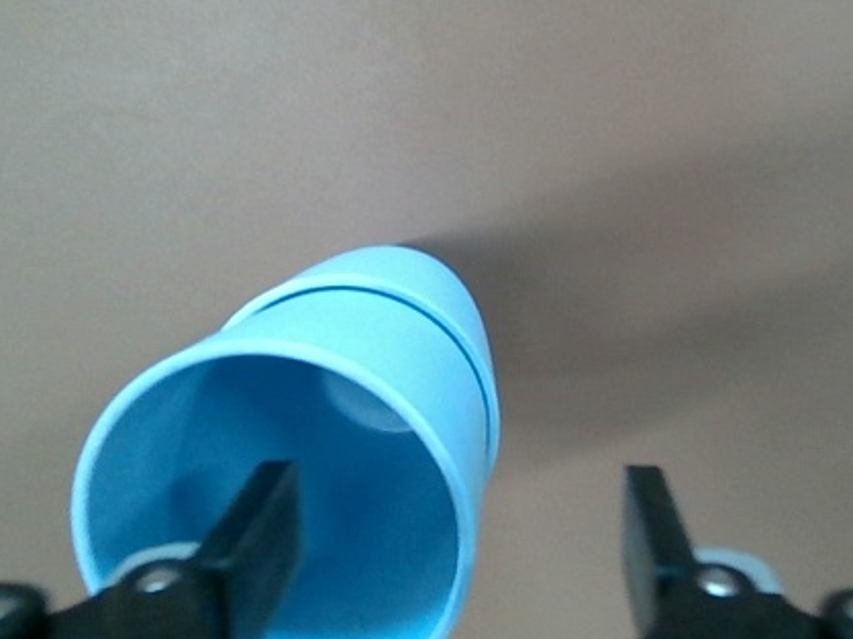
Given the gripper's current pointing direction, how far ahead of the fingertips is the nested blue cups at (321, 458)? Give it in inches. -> around 3.1 in
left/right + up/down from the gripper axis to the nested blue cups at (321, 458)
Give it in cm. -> left: 5.0 cm, then down: 2.5 cm
